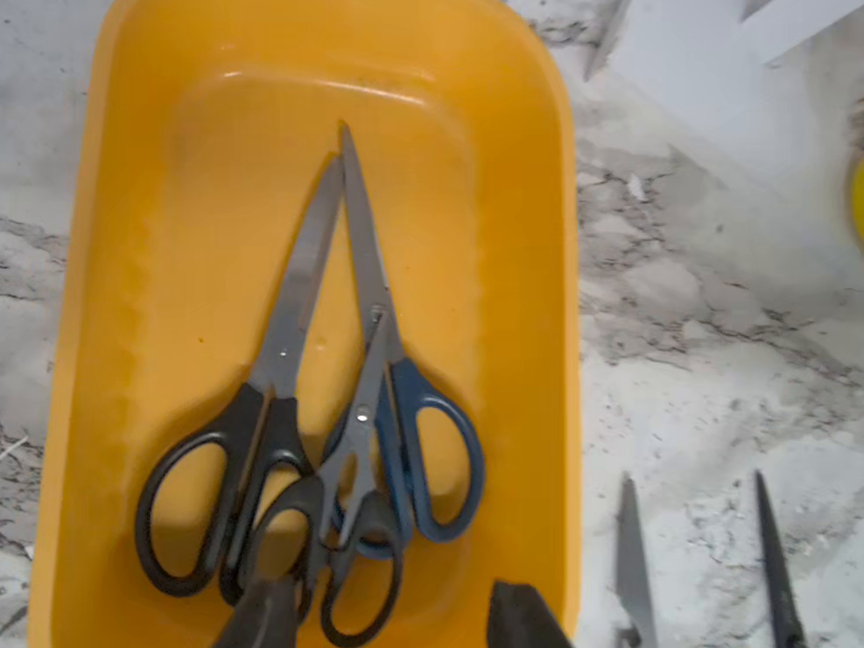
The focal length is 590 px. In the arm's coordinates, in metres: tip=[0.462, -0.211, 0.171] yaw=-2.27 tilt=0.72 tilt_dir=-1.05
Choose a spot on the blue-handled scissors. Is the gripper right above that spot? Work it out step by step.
Blue-handled scissors: at (413, 392)
Going straight down, the gripper lands at: (284, 494)
Gap right in the image ~ 0.053 m
Gap up in the image ~ 0.035 m
Image right, in the arm's axes = (cos(yaw), sin(yaw)) = (cos(-2.27), sin(-2.27)) = (-0.644, -0.765)
Image up, in the arm's axes = (-sin(yaw), cos(yaw)) = (0.765, -0.644)
Move = gap right * image right + gap up * image up = 0.053 * (-0.644, -0.765) + 0.035 * (0.765, -0.644) = (-0.007, -0.063) m
New position = tip + move = (0.462, -0.211) + (-0.007, -0.063) = (0.455, -0.274) m
Length of the move = sqrt((-0.007)**2 + (-0.063)**2) = 0.063 m
Lined up (within 0.02 m)? 0.063 >= 0.02, so no
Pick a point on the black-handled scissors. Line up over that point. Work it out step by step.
Black-handled scissors: at (268, 404)
Going straight down, the gripper lands at: (284, 494)
Gap right in the image ~ -0.007 m
Gap up in the image ~ 0.031 m
Image right, in the arm's axes = (cos(yaw), sin(yaw)) = (cos(-2.27), sin(-2.27)) = (-0.644, -0.765)
Image up, in the arm's axes = (-sin(yaw), cos(yaw)) = (0.765, -0.644)
Move = gap right * image right + gap up * image up = -0.007 * (-0.644, -0.765) + 0.031 * (0.765, -0.644) = (0.028, -0.015) m
New position = tip + move = (0.462, -0.211) + (0.028, -0.015) = (0.490, -0.226) m
Length of the move = sqrt(0.028**2 + (-0.015)**2) = 0.032 m
Already lined up (within 0.02 m)? 0.032 >= 0.02, so no
